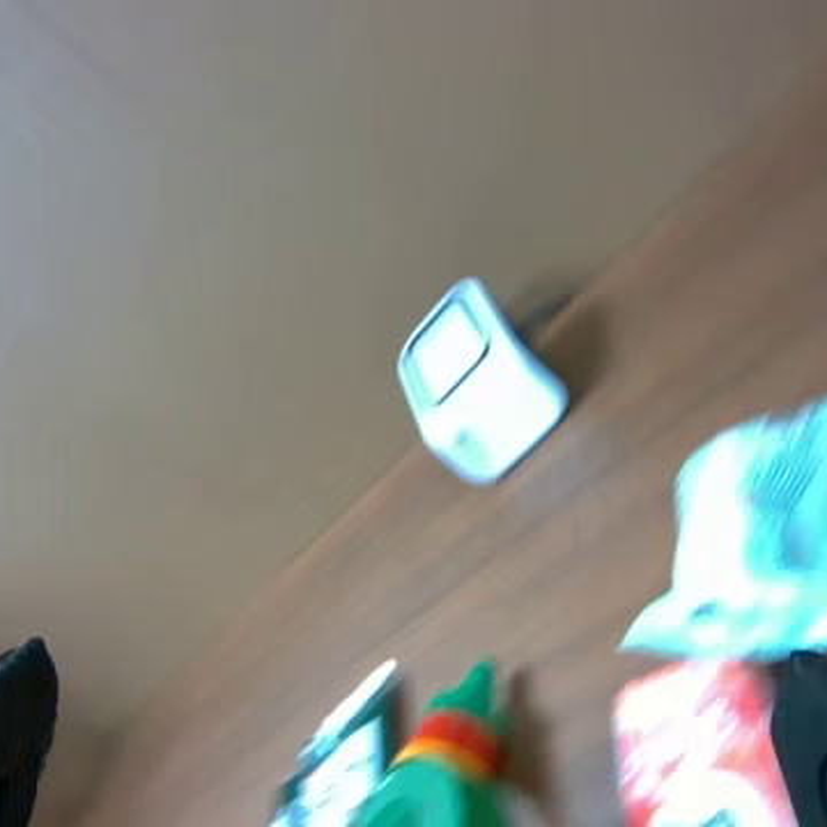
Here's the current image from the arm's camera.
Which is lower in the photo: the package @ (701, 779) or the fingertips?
The package @ (701, 779)

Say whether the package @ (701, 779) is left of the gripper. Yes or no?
No

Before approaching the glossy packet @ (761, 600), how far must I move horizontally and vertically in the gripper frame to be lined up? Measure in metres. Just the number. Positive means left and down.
-0.108, 0.080

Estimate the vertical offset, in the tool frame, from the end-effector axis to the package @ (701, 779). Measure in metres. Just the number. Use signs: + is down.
0.129

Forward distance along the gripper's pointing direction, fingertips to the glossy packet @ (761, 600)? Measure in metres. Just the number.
0.116

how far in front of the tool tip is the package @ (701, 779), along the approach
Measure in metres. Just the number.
0.091

